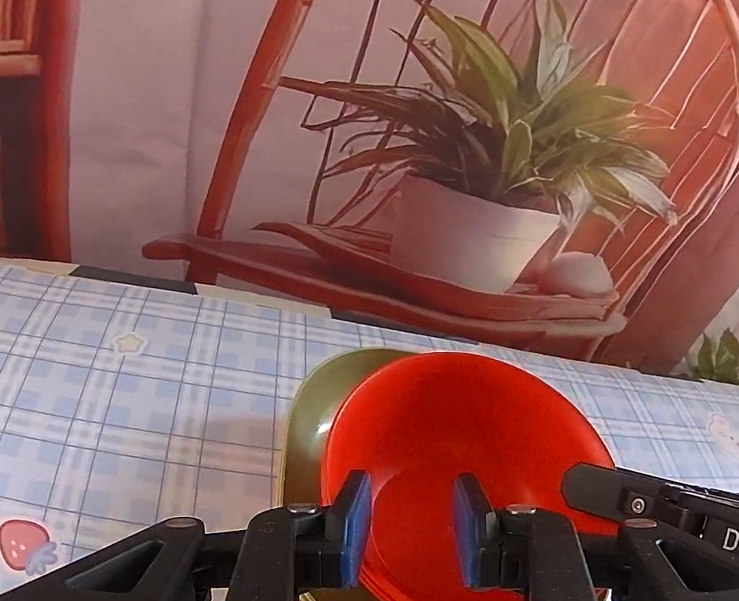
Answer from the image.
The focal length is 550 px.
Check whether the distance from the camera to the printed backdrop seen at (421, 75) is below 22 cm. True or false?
false

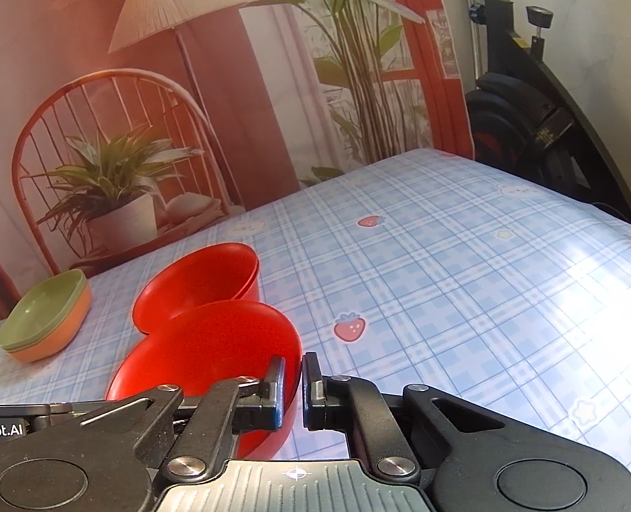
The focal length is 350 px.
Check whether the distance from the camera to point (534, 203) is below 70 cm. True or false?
true

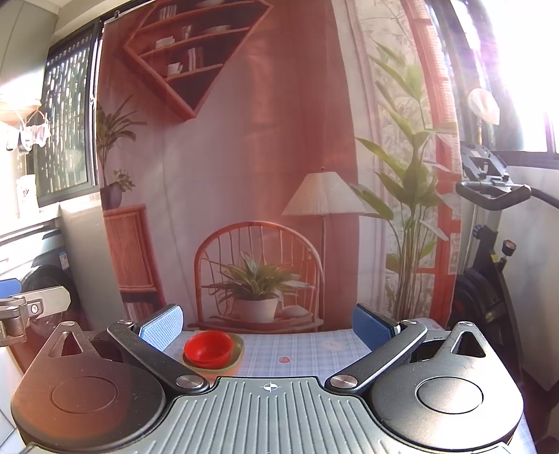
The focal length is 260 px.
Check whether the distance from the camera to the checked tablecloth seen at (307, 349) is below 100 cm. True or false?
true

